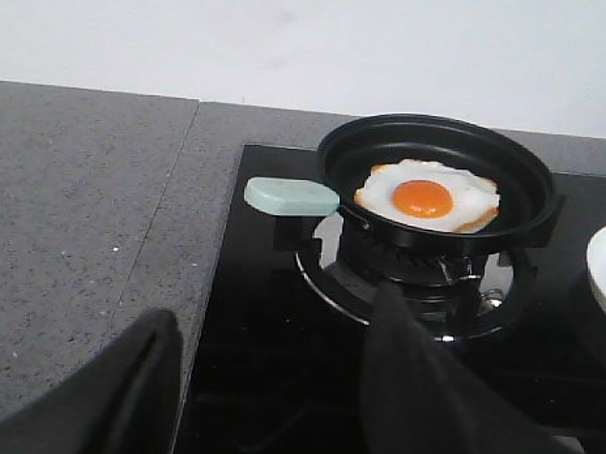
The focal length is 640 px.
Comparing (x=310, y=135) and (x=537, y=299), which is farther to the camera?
(x=310, y=135)

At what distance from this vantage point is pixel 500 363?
42.2 centimetres

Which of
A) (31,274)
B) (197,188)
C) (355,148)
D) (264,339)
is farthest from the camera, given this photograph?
(197,188)

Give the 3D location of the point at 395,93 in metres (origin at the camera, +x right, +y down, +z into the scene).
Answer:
(0.100, -0.145, 0.699)

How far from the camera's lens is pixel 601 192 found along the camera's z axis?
616 mm

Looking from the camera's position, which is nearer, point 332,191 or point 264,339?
point 332,191

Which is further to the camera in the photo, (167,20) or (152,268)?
(167,20)

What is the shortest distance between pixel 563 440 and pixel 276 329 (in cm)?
18.1

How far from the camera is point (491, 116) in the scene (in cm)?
71.1

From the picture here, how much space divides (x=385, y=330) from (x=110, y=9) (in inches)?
24.54

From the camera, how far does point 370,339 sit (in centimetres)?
13.3

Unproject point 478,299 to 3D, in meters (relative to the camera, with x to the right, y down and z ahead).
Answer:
(0.120, 0.050, 0.447)

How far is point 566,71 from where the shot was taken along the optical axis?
0.678 m

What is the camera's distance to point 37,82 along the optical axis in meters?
0.705

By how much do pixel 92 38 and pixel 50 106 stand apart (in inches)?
3.31

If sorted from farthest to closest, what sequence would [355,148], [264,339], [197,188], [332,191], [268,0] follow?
[268,0]
[197,188]
[355,148]
[264,339]
[332,191]

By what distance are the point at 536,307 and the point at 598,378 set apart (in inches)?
2.67

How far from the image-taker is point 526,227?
0.399m

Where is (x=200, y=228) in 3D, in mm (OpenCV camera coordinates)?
(-83, 2, 518)

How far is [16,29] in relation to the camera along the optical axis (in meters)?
0.670

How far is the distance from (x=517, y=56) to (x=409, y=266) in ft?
1.113

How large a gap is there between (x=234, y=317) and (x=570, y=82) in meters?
0.463

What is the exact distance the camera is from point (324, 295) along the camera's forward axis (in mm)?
450
